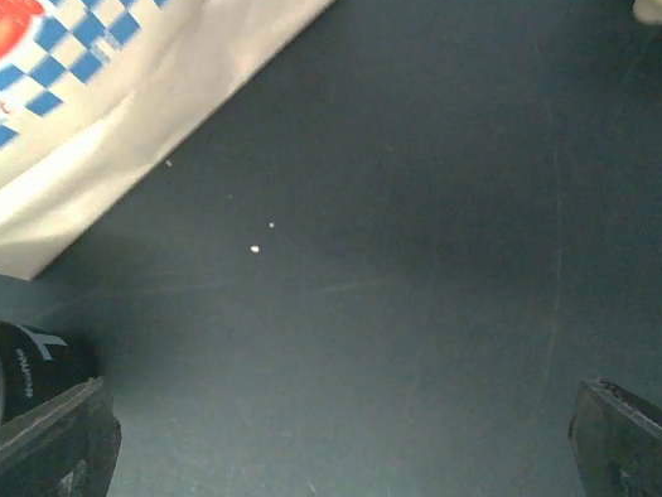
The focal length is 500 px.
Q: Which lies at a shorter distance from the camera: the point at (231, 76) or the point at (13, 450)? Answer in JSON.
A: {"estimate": "point at (13, 450)"}
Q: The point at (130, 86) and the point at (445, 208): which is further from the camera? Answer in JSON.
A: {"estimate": "point at (445, 208)"}
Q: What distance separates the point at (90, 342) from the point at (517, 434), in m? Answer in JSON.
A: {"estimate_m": 0.249}
